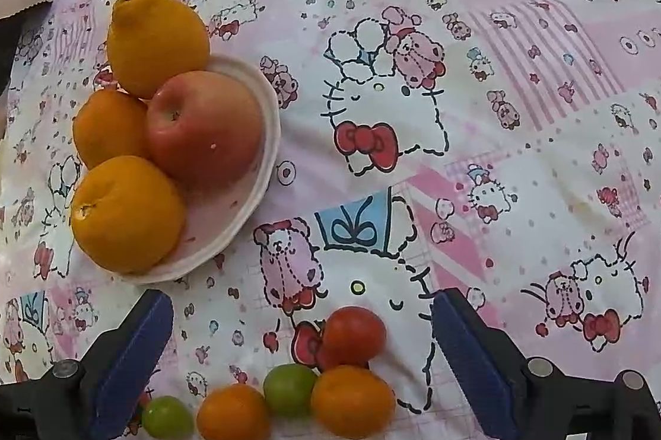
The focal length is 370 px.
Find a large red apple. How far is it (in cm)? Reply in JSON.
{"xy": [205, 120], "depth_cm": 22.0}
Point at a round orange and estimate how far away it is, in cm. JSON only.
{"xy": [126, 213], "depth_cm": 20.8}
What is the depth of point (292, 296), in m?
0.223
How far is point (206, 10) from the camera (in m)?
0.353
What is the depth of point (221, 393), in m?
0.188
